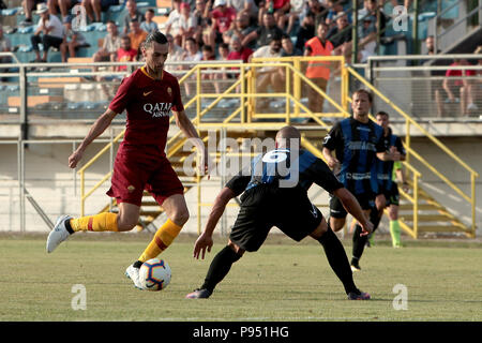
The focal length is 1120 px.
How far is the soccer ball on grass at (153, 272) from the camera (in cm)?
1045.3
